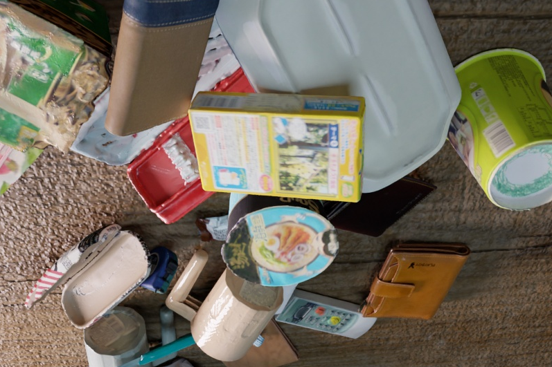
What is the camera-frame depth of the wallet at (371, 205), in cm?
68.2
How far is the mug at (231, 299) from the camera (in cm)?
78.2
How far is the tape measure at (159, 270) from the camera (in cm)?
73.8
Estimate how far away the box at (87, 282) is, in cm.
72.8
